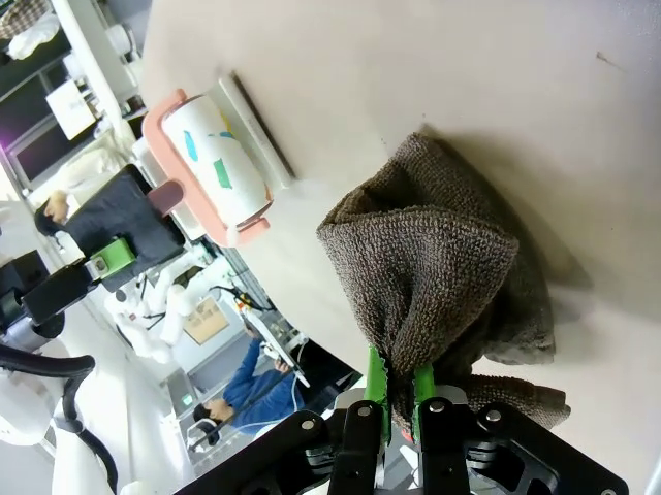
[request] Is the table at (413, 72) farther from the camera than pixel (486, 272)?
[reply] yes
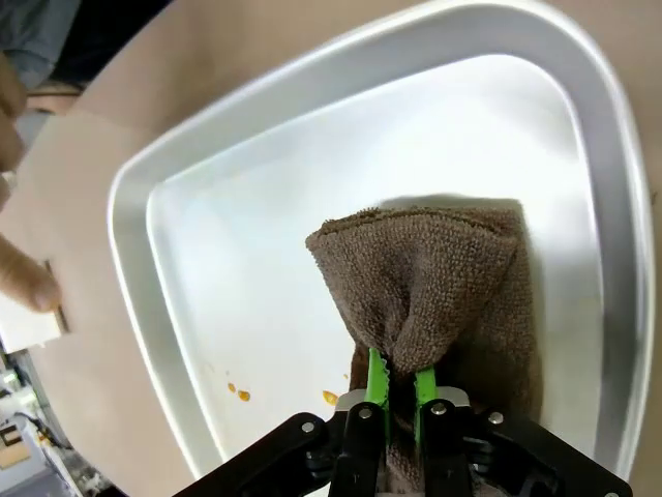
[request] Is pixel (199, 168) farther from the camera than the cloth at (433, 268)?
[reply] yes
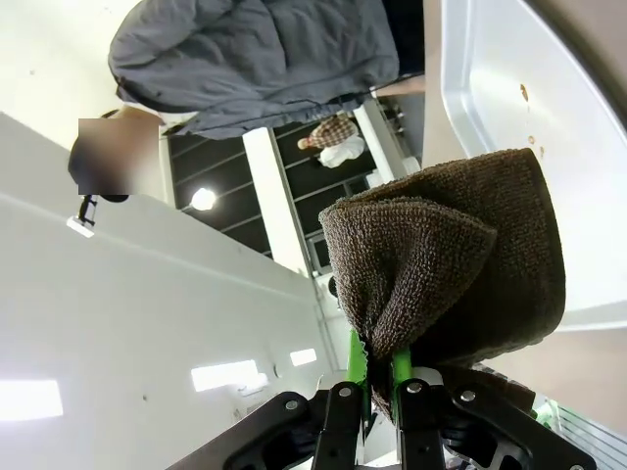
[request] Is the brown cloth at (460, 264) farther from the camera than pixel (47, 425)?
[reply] no
